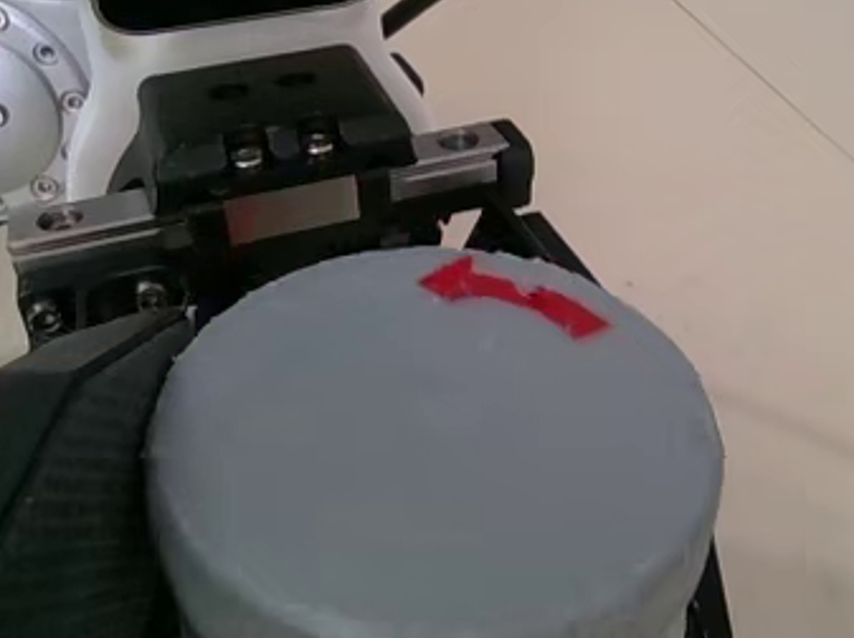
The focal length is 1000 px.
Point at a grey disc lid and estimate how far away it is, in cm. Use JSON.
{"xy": [434, 507], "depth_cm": 7.4}
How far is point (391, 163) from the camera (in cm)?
14.4
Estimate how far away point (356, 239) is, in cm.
14.9
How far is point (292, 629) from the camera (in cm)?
6.7
